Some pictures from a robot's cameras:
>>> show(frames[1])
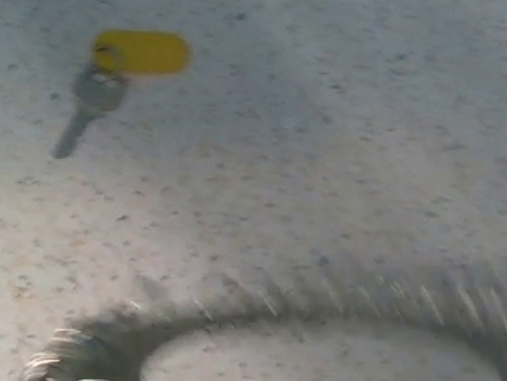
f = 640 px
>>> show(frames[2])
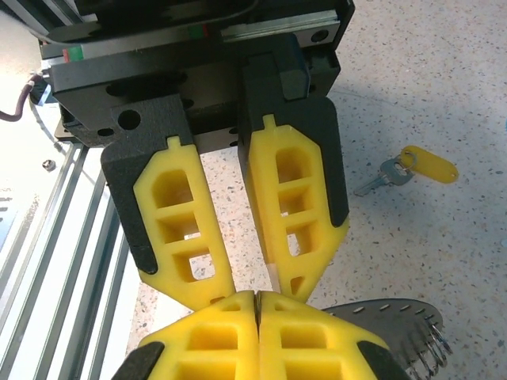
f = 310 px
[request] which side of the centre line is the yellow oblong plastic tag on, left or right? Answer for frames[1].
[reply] left
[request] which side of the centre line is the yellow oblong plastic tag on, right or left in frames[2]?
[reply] right
